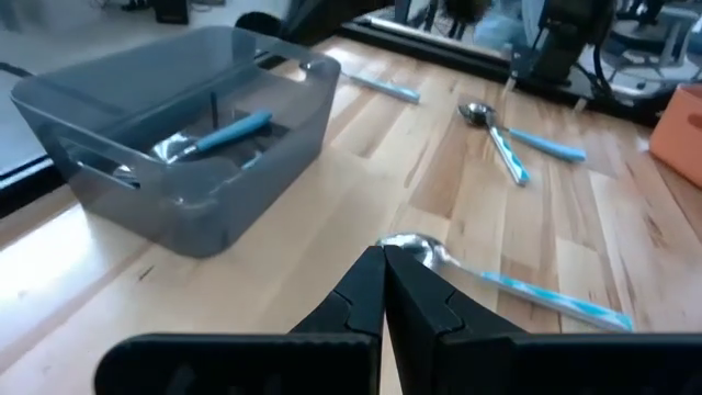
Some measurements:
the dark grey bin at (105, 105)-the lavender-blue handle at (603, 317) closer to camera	the lavender-blue handle
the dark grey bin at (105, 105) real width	191 mm
